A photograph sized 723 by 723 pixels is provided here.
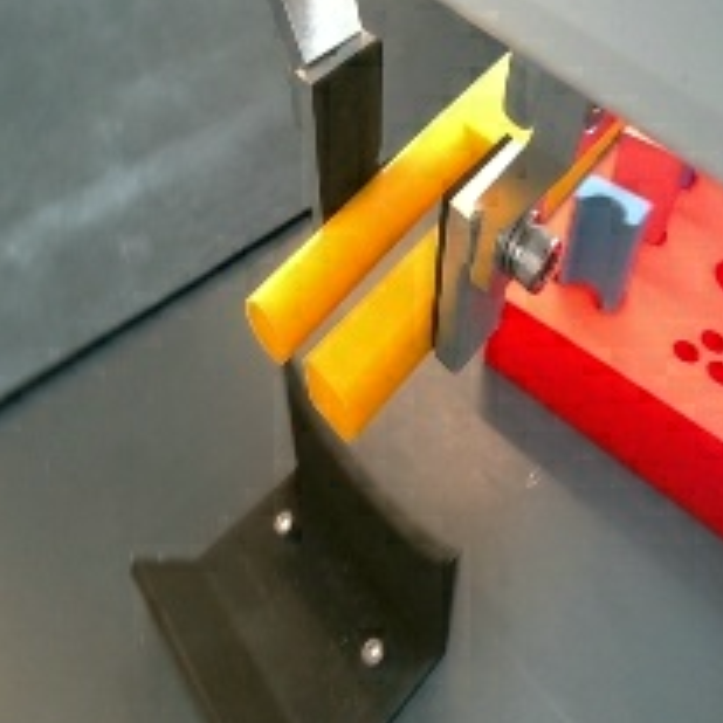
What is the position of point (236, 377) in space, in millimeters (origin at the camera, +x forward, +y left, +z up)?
(389, 88, -8)

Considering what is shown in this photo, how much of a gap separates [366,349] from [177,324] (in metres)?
0.316

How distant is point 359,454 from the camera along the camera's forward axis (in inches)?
13.73

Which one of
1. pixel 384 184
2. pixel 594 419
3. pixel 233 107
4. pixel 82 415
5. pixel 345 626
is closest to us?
pixel 384 184

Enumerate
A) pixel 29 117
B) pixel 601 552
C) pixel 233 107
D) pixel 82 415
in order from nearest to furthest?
pixel 601 552 < pixel 82 415 < pixel 29 117 < pixel 233 107

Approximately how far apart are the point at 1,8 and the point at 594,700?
1.667ft

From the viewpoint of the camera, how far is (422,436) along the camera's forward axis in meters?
0.355

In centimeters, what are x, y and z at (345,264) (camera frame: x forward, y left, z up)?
(15.5, 0.4, 2.0)

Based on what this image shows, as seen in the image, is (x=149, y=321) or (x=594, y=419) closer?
(x=594, y=419)

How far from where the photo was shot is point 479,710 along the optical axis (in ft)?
0.861

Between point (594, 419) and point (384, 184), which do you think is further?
point (594, 419)

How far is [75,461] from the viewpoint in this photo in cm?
35.3

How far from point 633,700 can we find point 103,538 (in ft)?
0.970

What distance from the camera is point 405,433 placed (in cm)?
35.6

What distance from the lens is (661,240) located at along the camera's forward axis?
0.372 meters

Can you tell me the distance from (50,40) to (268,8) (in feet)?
0.580

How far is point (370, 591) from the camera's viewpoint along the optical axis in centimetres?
29.1

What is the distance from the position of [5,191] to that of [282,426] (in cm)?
23.4

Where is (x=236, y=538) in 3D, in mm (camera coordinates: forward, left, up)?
(310, 70, -75)

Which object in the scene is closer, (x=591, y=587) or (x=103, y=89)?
(x=591, y=587)

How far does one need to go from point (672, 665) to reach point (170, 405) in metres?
0.321

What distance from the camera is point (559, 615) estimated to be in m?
0.286

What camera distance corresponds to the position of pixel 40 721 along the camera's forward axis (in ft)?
0.880
